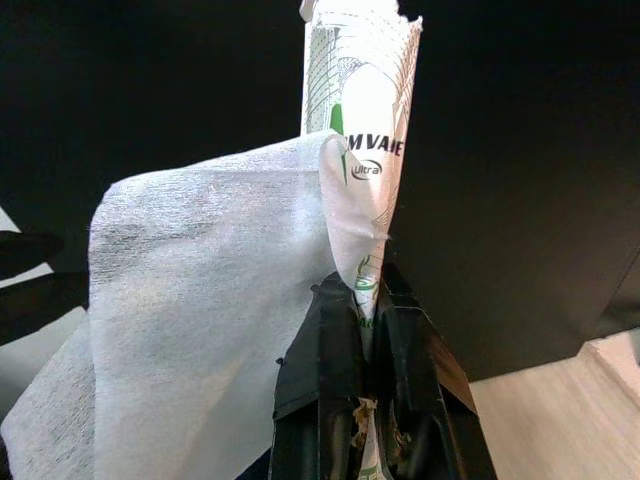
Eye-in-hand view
1. How far is the white wrapper at [362, 130] to the spot at [162, 291]? Use inches.
2.1
2. What's the distance from my viewpoint to the spot at [239, 382]? Use inches.
3.8
3. What distance is the spot at [389, 23] from the camera at? Use inches.
3.0
4. what depth is the white tissue at [200, 330] at
Use inches.
3.6
